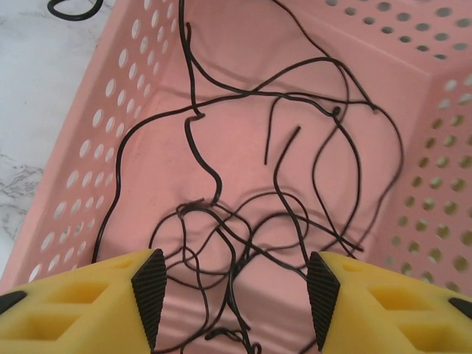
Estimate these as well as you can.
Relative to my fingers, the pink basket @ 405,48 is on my right.
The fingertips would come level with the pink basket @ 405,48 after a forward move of 0.156 m.
